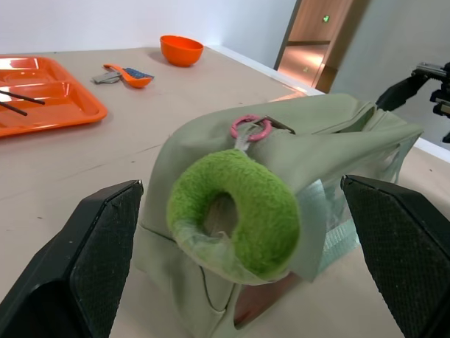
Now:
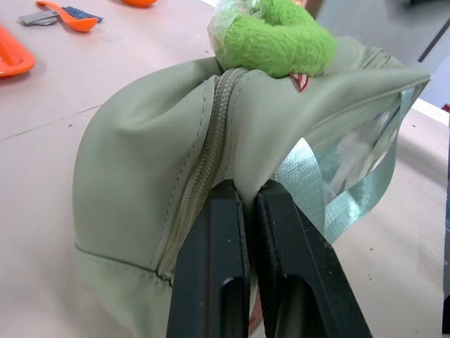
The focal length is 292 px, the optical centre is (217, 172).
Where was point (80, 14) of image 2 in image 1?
[136, 73]
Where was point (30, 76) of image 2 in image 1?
[101, 123]
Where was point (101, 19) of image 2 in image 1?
[153, 77]
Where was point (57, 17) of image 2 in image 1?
[120, 76]
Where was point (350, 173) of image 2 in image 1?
hidden
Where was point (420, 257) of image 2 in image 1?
hidden
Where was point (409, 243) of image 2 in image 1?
hidden
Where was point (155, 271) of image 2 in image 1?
hidden
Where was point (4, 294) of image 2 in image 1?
hidden
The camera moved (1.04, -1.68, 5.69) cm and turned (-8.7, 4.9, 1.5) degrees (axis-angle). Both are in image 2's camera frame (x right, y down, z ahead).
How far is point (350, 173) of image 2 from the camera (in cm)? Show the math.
Match in image 1: hidden, so can't triangulate
Estimated depth ≈ 17.5 cm
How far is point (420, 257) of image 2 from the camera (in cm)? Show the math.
Match in image 1: hidden, so can't triangulate
Estimated depth ≈ 29.2 cm
